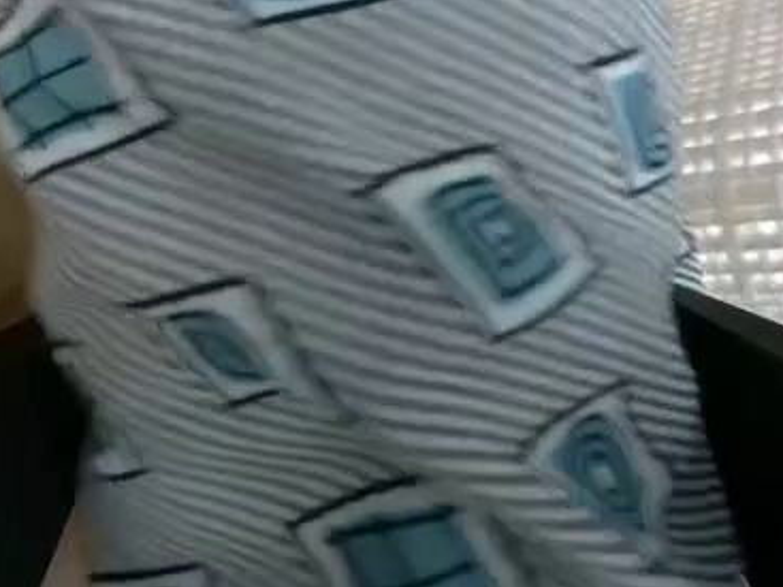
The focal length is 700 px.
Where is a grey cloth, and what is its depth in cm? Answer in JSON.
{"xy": [286, 400], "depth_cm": 6.6}
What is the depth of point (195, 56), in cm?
6.0
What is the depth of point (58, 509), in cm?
8.6
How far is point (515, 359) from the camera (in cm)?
6.6
